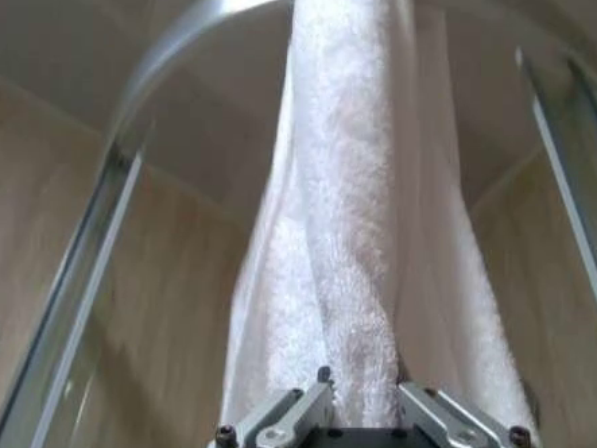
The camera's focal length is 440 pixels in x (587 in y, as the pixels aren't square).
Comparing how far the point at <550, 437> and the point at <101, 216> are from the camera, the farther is the point at <550, 437>.
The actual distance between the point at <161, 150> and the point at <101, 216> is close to 449 mm.
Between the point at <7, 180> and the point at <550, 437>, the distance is 1145 mm.
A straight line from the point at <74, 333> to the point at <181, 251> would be 532 mm long.
